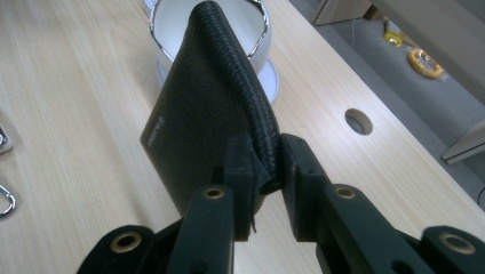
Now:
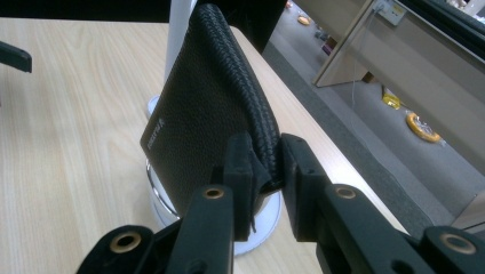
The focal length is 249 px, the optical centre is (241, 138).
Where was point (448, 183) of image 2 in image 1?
[446, 116]
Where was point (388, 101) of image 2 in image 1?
[390, 38]
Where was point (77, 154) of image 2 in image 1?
[83, 40]
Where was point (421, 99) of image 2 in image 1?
[423, 27]
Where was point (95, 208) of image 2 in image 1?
[107, 81]
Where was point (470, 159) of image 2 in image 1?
[468, 84]
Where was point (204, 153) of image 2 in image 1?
moved
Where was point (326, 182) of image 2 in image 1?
on the gripper
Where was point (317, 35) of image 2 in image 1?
out of view
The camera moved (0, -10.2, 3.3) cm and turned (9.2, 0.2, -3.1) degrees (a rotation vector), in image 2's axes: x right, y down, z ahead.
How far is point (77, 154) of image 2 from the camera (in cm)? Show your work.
In image 1: (83, 40)
Lens distortion: small
Without the rotation = (83, 40) rotated by (-9.2, -0.2, 3.1) degrees = (94, 76)
Shift in y = 76 - 154 = -78 px
Pixels from centre = 76 - 138 = -62 px
Depth = (focal length × move down - pixels from centre × move ahead) / shift = (249 × (-10.2) - (-62) × 3.3) / (-78) = (-2539.8 - (-204.6)) / (-78) = -2335.2 / (-78) = 29.9 cm
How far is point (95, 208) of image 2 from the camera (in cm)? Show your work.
In image 1: (107, 81)
Lens distortion: small
Without the rotation = (107, 81) rotated by (-9.2, -0.2, 3.1) degrees = (111, 115)
Shift in y = 115 - 208 = -93 px
Pixels from centre = 115 - 138 = -23 px
Depth = (focal length × move down - pixels from centre × move ahead) / shift = (249 × (-10.2) - (-23) × 3.3) / (-93) = (-2539.8 - (-75.9)) / (-93) = -2463.9 / (-93) = 26.5 cm
